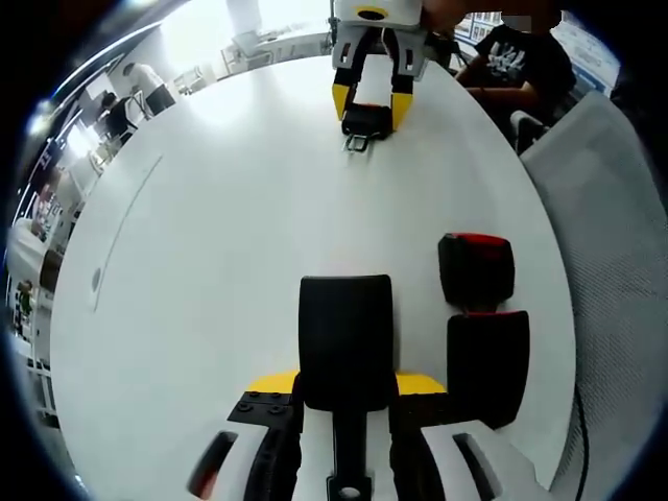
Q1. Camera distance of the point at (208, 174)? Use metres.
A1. 0.209 metres from the camera.

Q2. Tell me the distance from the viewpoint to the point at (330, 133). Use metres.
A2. About 0.218 metres.

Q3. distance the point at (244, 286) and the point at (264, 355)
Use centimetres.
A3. Best guess: 5.3 centimetres.

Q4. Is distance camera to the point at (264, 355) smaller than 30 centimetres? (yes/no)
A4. Yes.

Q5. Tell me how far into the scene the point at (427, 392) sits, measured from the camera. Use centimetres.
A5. 7.7 centimetres, roughly.

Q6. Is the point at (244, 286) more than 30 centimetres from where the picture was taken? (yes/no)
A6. No.

